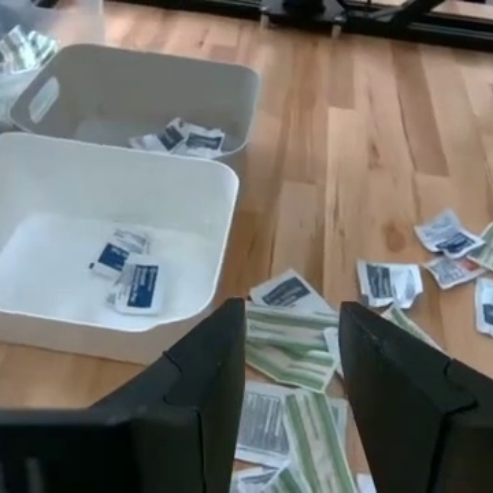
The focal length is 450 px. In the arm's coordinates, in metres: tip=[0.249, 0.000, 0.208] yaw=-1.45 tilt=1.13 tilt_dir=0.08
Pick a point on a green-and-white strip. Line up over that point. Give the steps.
Green-and-white strip: at (318, 451)
Where the gripper would land: below the picture
Error right in the picture ≈ 0.043 m
Error up in the picture ≈ 0.043 m
Picture right, in the arm's axes = (cos(yaw), sin(yaw)) = (cos(-1.45), sin(-1.45)) = (0.121, -0.993)
Picture up, in the arm's axes = (-sin(yaw), cos(yaw)) = (0.993, 0.121)
Move = error right × picture right + error up × picture up = 0.043 × (0.121, -0.993) + 0.043 × (0.993, 0.121) = (0.048, -0.037) m
New position = tip + move = (0.249, 0.000) + (0.048, -0.037) = (0.297, -0.037) m
Length of the move = √(0.048² + (-0.037)²) = 0.061 m
Lined up before moving (within 0.02 m)? 0.061 ≥ 0.02, so no
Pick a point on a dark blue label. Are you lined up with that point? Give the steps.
Dark blue label: at (144, 280)
Where the gripper would land: below the picture
Error right in the picture ≈ -0.084 m
Error up in the picture ≈ 0.162 m
Picture right, in the arm's axes = (cos(yaw), sin(yaw)) = (cos(-1.45), sin(-1.45)) = (0.121, -0.993)
Picture up, in the arm's axes = (-sin(yaw), cos(yaw)) = (0.993, 0.121)
Move = error right × picture right + error up × picture up = -0.084 × (0.121, -0.993) + 0.162 × (0.993, 0.121) = (0.151, 0.103) m
New position = tip + move = (0.249, 0.000) + (0.151, 0.103) = (0.400, 0.103) m
Length of the move = √(0.151² + 0.103²) = 0.183 m
Lined up (within 0.02 m)? 0.183 ≥ 0.02, so no
